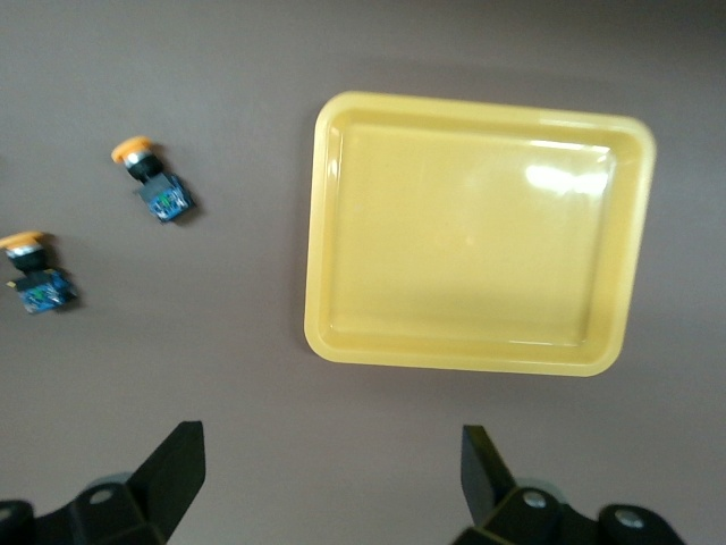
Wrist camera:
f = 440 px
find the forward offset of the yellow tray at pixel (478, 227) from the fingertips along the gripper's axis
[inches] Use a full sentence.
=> Ignoring sideways offset, the yellow tray at pixel (478, 227) is ahead of the fingertips along the approach axis by 12.1 in.
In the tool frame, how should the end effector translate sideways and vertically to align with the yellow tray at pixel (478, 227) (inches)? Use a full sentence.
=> The in-plane displacement from the gripper axis to the yellow tray at pixel (478, 227) amounts to 5.2 in right and 2.9 in up.
